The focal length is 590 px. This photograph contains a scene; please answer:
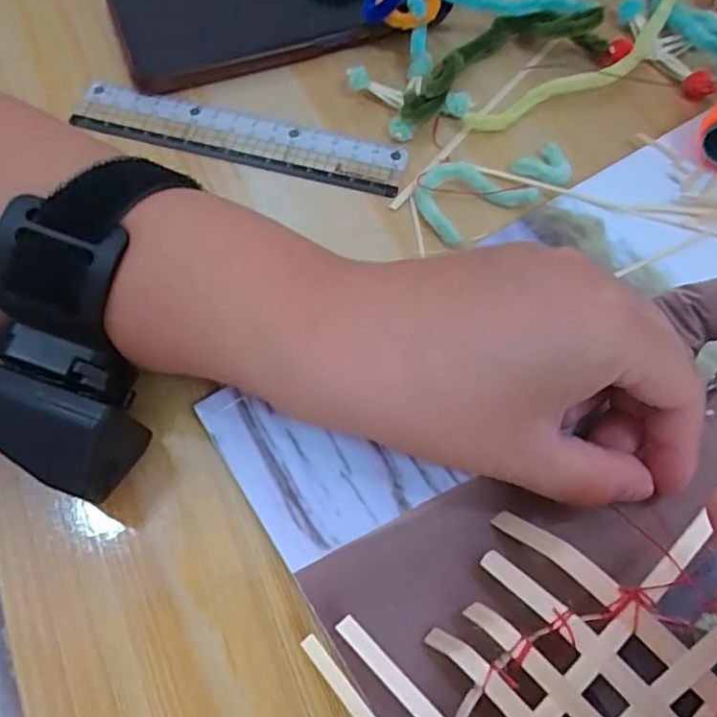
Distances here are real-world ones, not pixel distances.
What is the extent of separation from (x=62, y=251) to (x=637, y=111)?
0.898ft

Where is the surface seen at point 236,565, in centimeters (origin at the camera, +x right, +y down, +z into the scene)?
(-4.1, 6.9, 19.8)

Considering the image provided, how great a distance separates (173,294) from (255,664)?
0.118 metres

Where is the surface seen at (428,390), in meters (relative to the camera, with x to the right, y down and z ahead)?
(0.019, 0.009, 0.160)

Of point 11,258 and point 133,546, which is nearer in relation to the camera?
point 11,258

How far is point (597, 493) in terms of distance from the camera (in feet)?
0.610

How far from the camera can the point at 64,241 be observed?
17.0cm

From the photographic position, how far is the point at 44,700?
18.2 cm

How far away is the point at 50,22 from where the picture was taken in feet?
1.009

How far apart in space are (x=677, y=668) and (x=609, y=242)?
16.1 centimetres

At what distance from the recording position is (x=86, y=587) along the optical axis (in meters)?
0.197

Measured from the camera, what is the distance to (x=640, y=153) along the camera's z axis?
27.1 cm

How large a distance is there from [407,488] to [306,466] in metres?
0.036

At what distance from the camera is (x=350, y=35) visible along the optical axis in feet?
0.975

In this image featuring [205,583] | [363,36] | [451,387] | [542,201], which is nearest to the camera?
[451,387]

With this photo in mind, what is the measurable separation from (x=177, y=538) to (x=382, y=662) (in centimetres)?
8.1

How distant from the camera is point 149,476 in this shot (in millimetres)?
211

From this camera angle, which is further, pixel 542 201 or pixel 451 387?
pixel 542 201

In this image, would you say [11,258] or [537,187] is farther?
[537,187]

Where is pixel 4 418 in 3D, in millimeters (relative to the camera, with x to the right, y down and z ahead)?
(-111, 19, 186)

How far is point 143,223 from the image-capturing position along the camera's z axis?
177mm

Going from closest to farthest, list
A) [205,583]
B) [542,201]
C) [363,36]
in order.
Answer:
[205,583] → [542,201] → [363,36]

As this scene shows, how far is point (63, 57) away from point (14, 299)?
210 millimetres
